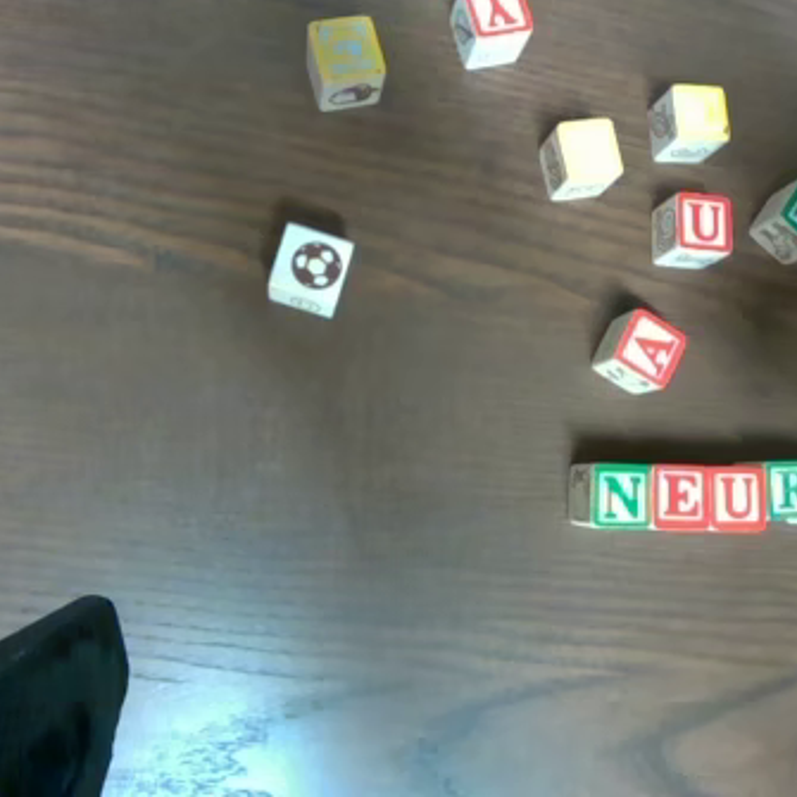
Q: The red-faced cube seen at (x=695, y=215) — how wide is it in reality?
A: Somewhere near 3.9 centimeters.
